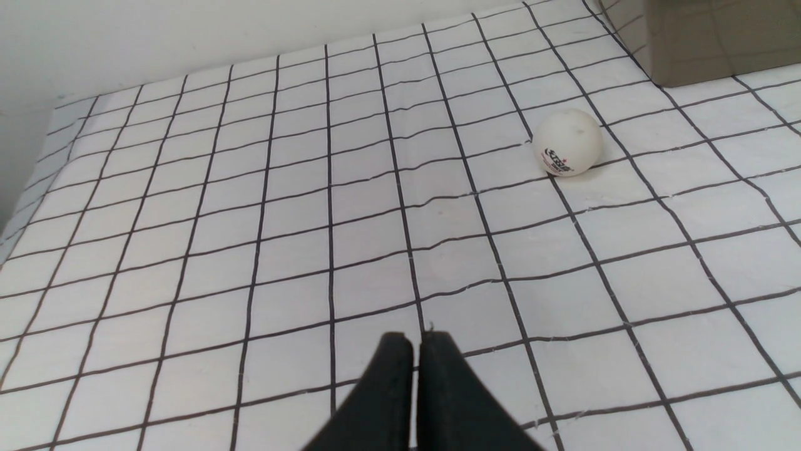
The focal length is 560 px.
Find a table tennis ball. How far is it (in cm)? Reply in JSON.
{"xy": [566, 141], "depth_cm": 32.0}
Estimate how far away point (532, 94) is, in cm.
41.7
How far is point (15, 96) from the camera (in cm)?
55.9
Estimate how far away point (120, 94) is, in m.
0.549
